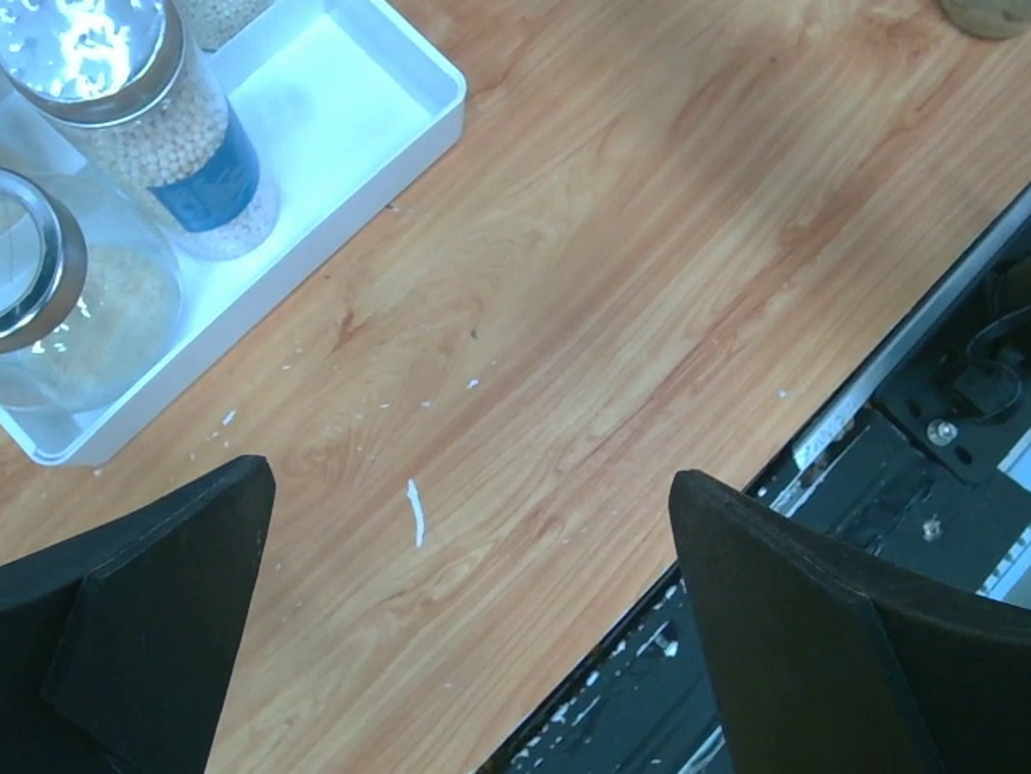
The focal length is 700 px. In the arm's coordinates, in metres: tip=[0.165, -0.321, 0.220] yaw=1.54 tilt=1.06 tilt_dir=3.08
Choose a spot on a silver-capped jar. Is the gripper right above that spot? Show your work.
Silver-capped jar: pixel (100, 60)
Going straight down, the gripper lands at: (455, 506)
Gap right in the picture ≈ -0.116 m
Gap up in the picture ≈ 0.130 m
Picture right, in the arm's axes = (cos(yaw), sin(yaw)) = (cos(1.54), sin(1.54)) = (0.031, 1.000)
Picture up, in the arm's axes = (-sin(yaw), cos(yaw)) = (-1.000, 0.031)
Move = gap right × picture right + gap up × picture up = -0.116 × (0.031, 1.000) + 0.130 × (-1.000, 0.031) = (-0.134, -0.112) m
Target = tip + move = (0.165, -0.321) + (-0.134, -0.112) = (0.031, -0.433) m
Length of the move = √((-0.134)² + (-0.112)²) = 0.175 m
Lined up (within 0.02 m)? 0.175 ≥ 0.02, so no
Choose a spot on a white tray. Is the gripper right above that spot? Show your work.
White tray: pixel (342, 87)
Going straight down, the gripper lands at: (455, 506)
Gap right in the picture ≈ -0.067 m
Gap up in the picture ≈ 0.223 m
Picture right, in the arm's axes = (cos(yaw), sin(yaw)) = (cos(1.54), sin(1.54)) = (0.031, 1.000)
Picture up, in the arm's axes = (-sin(yaw), cos(yaw)) = (-1.000, 0.031)
Move = gap right × picture right + gap up × picture up = -0.067 × (0.031, 1.000) + 0.223 × (-1.000, 0.031) = (-0.225, -0.060) m
Target = tip + move = (0.165, -0.321) + (-0.225, -0.060) = (-0.060, -0.381) m
Length of the move = √((-0.225)² + (-0.060)²) = 0.233 m
Lined up (within 0.02 m)? 0.233 ≥ 0.02, so no
